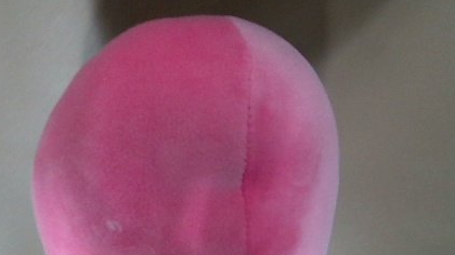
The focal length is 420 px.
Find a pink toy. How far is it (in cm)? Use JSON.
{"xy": [184, 185], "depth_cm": 17.1}
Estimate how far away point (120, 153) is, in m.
0.172
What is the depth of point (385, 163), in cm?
36.5
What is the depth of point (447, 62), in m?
0.266
